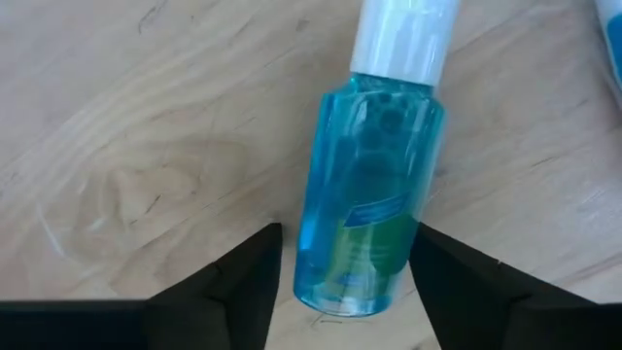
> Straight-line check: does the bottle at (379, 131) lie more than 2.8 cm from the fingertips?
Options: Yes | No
Yes
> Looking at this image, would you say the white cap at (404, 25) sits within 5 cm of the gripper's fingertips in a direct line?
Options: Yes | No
No
